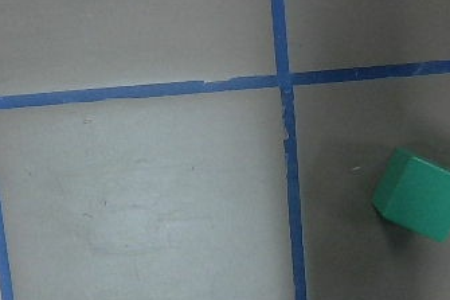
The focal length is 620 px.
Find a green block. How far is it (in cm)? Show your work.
Pixel: (418, 195)
Edge pixels: (406, 226), (434, 164)
Apparent size = √((434 - 406)² + (226 - 164)²) = 68 px
Actual size ≈ 4.9 cm
Depth = focal length × actual size / apparent size = 620 × 4.9 / 68 = 44.7 cm
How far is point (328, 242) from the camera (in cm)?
50.6
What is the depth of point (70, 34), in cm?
48.3
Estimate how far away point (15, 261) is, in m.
0.512
